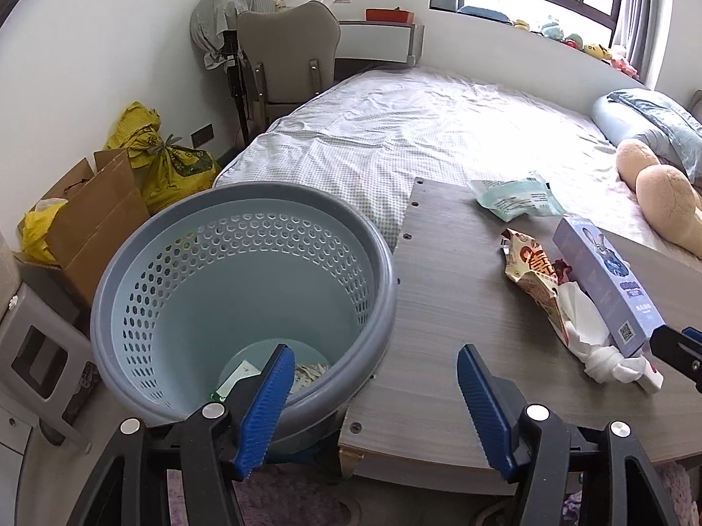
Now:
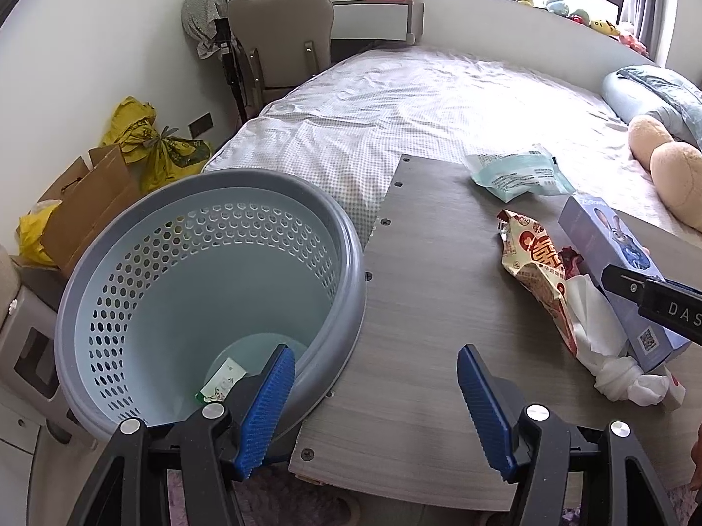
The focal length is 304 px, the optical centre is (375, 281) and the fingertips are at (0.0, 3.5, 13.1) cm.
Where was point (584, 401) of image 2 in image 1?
[576, 384]
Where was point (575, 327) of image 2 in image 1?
[566, 323]
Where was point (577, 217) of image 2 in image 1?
[568, 235]
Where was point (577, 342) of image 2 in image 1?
[568, 335]
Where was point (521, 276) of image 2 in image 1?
[521, 283]
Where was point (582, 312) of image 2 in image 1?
[571, 311]
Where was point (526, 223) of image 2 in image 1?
[525, 239]
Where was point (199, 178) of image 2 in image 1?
[228, 188]
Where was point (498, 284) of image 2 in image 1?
[502, 289]
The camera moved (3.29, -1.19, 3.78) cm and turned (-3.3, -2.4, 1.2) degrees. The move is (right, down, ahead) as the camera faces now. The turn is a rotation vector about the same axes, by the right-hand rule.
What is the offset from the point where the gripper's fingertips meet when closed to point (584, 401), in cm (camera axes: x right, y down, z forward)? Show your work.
In image 1: (576, 384)
Lens distortion: too large to triangulate
Estimated depth ≈ 15.3 cm
Right of the camera ≈ 13.7 cm
Down from the camera ≈ 7.9 cm
From the fingertips = (right, down, depth) - fingertips = (13.7, 7.9, 15.3) - (0.0, 3.5, 13.1) = (13.7, 4.4, 2.2) cm
Between the fingers? no
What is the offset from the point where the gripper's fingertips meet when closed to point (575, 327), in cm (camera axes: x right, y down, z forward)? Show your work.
In image 1: (566, 323)
Lens distortion: significant, but it mostly cancels in the depth
Corrected for the turn = (566, 323) rotated by (3.3, 2.4, -1.2) degrees = (584, 302)
Shift in y = 302 - 327 = -25 px
Pixels from centre = 302 - 281 = 21 px
Depth = (focal length · move down - pixels from centre · move ahead) / shift = (304 · (-1.19) - 21 · 3.78) / (-25) = (-361.76 - 79.38) / (-25) = -441.14 / (-25) = 17.6 cm
Right of the camera ≈ 13.9 cm
Down from the camera ≈ 3.2 cm
From the fingertips = (right, down, depth) - fingertips = (13.9, 3.2, 17.6) - (0.0, 3.5, 13.1) = (13.9, -0.3, 4.5) cm
Between the fingers? no
